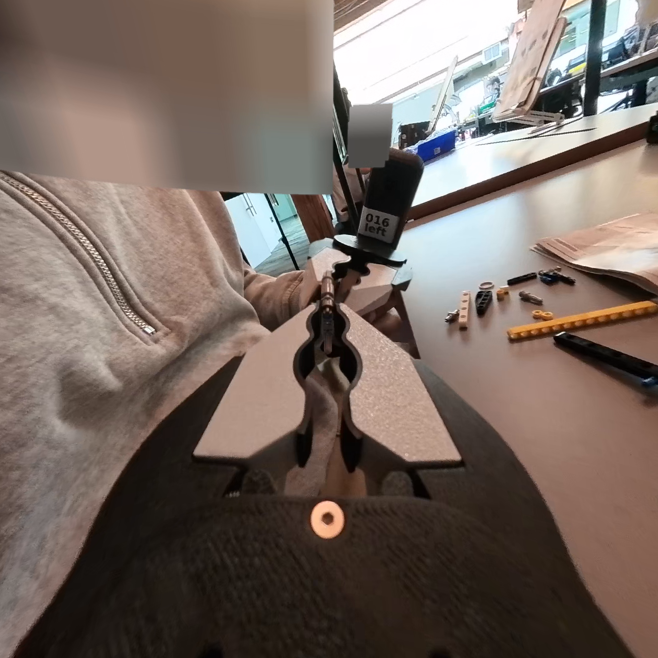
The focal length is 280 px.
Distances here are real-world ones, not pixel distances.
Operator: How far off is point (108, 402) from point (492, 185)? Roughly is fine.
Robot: ~85 cm
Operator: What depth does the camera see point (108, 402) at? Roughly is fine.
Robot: Somewhere near 16 cm.
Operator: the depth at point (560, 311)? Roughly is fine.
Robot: Somewhere near 26 cm.
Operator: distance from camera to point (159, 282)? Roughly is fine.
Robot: Estimated at 23 cm.
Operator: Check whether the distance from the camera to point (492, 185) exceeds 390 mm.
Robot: Yes.
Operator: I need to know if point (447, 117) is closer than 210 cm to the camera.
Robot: No.
